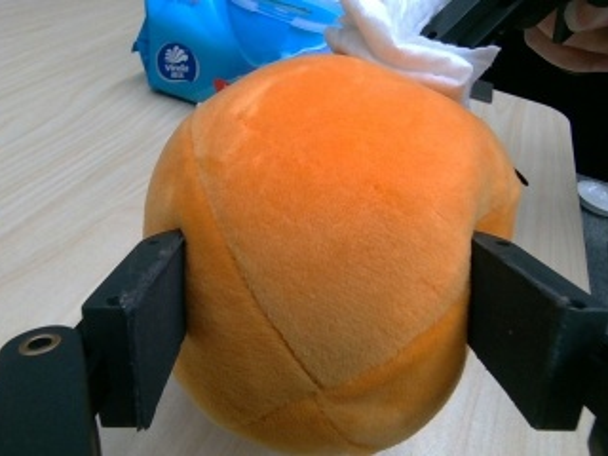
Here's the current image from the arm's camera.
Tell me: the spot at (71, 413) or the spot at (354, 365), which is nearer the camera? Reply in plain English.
Between the spot at (71, 413) and the spot at (354, 365), the one closer to the camera is the spot at (71, 413).

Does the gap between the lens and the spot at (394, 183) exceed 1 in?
Yes

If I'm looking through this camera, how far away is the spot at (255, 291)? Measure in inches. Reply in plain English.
Looking through the camera, the spot at (255, 291) is about 3.0 in away.

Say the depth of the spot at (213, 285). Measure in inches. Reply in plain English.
The distance between the lens and the spot at (213, 285) is 3.2 in.

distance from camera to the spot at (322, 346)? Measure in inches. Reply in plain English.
From the look of it, the spot at (322, 346) is 3.0 in from the camera.

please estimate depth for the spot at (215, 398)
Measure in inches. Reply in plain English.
The spot at (215, 398) sits 3.4 in from the camera.

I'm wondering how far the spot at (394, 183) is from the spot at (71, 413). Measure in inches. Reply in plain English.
The spot at (71, 413) and the spot at (394, 183) sit about 2.5 in from each other.

